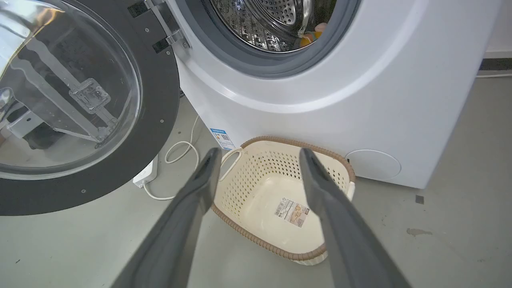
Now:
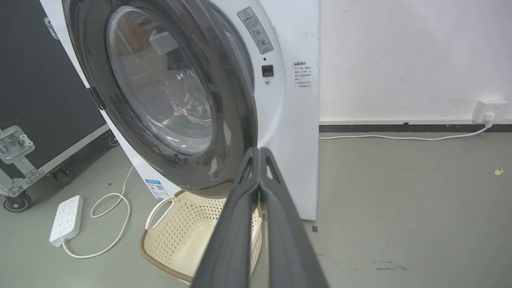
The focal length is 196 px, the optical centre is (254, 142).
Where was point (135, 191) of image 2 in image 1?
[202, 140]
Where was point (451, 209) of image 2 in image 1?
out of view
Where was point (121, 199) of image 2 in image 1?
[190, 147]
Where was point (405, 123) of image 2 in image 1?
out of view
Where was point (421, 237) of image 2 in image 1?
out of view
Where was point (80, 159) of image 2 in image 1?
hidden
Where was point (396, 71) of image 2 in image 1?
out of view
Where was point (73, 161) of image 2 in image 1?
hidden
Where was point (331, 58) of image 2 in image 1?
out of view
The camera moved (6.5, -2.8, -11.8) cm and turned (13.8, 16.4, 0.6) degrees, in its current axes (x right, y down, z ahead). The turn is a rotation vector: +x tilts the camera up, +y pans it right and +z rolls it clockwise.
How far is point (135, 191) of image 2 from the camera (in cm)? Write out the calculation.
Match in image 1: (202, 140)
Lens distortion: small
With the camera's turn undone = (202, 140) rotated by (-13.8, -16.4, -0.6) degrees = (132, 192)
Shift in x = 132 - 135 = -3 px, too small to triangulate
Estimated depth ≈ 89.8 cm
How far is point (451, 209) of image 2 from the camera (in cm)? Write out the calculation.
Match in image 1: out of view, so can't triangulate
Estimated depth ≈ 57.4 cm
